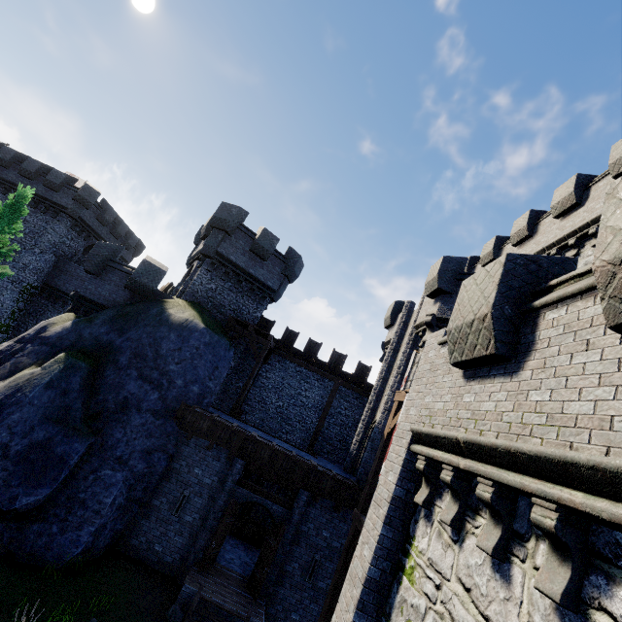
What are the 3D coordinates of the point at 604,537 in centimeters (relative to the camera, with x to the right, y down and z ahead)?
(286, 221, 302)

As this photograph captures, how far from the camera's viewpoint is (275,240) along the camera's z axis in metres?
21.0

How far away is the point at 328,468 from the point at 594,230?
15964mm

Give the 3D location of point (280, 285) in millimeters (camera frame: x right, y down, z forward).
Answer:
(-2124, -1787, 21578)

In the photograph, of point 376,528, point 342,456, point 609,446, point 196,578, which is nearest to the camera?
point 609,446

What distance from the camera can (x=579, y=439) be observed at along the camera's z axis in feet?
10.4

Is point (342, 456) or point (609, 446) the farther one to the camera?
point (342, 456)

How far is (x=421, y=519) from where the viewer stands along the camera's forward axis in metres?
5.96

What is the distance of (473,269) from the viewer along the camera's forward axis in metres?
23.5

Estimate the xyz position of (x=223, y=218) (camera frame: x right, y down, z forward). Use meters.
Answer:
(-5.48, -5.78, 19.36)

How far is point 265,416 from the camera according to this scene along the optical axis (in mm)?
20688

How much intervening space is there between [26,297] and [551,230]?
3788cm

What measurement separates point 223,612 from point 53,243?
3046 centimetres

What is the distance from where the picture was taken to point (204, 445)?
13.5 metres

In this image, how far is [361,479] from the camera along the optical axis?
14555mm

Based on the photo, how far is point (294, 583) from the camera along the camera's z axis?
12.5 metres

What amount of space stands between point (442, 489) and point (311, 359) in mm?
17492

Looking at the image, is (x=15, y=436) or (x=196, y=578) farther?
(x=196, y=578)

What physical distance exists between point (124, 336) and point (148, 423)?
4444mm

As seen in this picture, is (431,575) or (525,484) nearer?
(525,484)

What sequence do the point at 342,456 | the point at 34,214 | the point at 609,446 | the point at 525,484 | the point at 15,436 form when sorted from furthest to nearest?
the point at 34,214, the point at 342,456, the point at 15,436, the point at 525,484, the point at 609,446

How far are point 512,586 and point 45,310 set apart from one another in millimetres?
34909

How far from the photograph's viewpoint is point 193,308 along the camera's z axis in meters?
17.7
